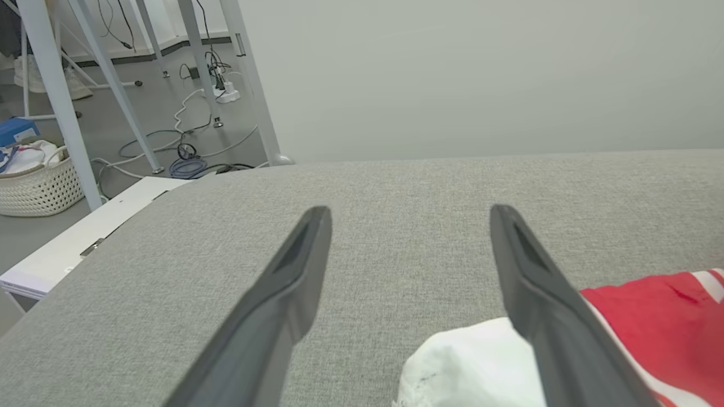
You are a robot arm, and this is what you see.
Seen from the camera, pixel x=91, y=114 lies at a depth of 197.7 centimetres.
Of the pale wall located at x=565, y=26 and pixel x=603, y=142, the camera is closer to the pale wall located at x=565, y=26.
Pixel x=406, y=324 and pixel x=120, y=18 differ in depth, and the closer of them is pixel x=406, y=324.
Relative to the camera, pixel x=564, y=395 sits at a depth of 6.3 centimetres.
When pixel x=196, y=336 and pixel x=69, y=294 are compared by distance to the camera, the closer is pixel x=196, y=336.
